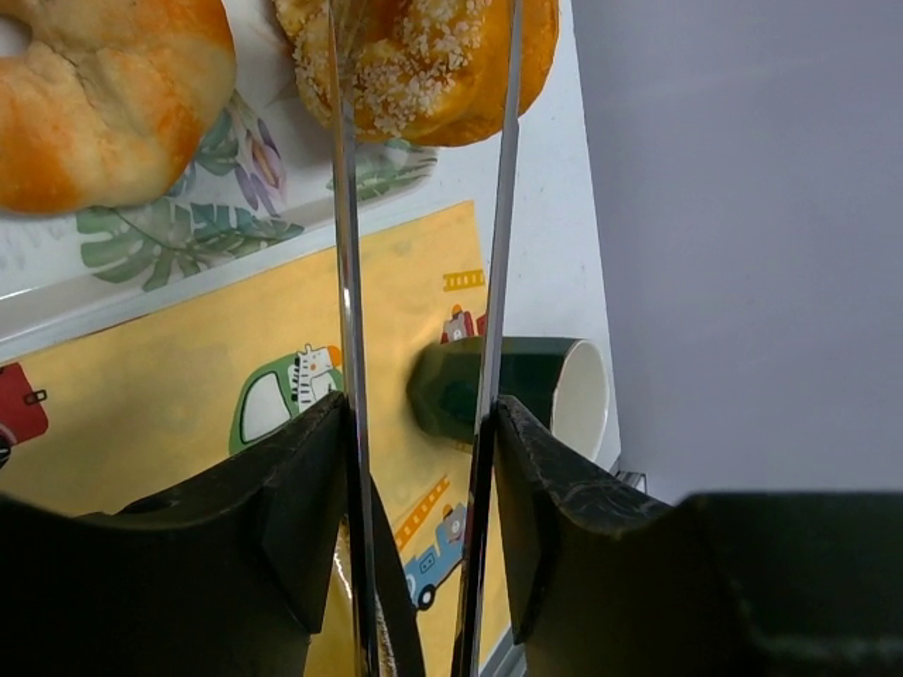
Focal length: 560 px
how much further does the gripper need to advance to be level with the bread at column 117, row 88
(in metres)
0.090

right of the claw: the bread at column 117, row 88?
No

